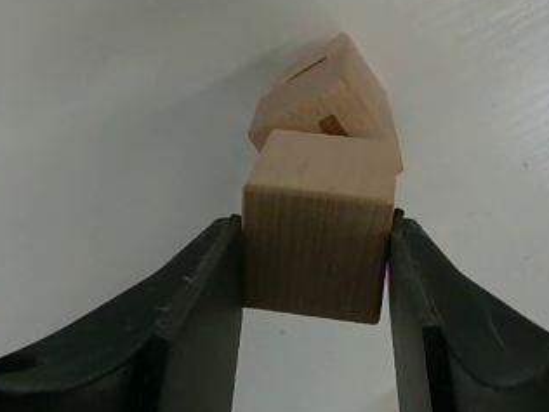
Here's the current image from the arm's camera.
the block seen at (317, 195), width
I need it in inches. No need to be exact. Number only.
1
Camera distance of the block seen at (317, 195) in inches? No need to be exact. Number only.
5
